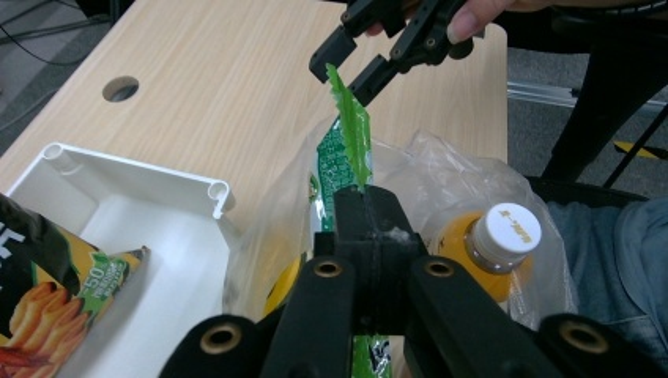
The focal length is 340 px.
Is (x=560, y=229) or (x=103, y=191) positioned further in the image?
(x=560, y=229)

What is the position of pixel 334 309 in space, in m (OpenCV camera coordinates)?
(0.000, 0.021, 0.061)

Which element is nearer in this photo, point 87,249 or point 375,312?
point 375,312

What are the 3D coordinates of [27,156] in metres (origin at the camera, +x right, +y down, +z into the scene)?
(-0.370, -0.040, 0.411)

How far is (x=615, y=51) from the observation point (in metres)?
0.383

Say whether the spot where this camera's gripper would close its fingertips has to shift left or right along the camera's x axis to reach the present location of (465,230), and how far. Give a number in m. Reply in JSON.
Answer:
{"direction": "right", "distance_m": 0.073}

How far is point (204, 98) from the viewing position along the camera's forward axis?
45.5cm

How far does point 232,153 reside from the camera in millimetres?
411

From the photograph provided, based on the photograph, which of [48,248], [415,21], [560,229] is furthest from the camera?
[560,229]

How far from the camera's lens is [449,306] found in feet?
0.204

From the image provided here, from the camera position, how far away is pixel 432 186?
31.2 centimetres

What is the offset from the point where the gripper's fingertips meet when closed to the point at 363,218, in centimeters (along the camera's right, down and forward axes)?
(-0.1, 0.1, -1.8)

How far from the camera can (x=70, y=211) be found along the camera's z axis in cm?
35.0

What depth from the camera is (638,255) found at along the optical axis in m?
0.361

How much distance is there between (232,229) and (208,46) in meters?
0.332

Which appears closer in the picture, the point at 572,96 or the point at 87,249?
the point at 87,249

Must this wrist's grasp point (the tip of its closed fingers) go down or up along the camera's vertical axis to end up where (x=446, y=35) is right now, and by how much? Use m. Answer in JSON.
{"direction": "up", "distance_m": 0.104}

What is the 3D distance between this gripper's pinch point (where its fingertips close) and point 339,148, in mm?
44

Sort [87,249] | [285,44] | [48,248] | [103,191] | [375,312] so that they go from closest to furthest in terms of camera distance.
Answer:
[375,312], [48,248], [87,249], [103,191], [285,44]

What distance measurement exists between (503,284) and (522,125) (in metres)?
1.221

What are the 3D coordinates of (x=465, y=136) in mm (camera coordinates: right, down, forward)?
(163, -66, 420)

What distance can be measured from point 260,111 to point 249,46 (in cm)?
12.9

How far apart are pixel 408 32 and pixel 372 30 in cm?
5.5

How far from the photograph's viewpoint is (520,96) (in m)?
1.299

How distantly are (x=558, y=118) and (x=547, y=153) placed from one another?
183 mm

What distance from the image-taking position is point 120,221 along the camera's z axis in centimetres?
36.9

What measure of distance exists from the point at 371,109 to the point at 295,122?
98 millimetres
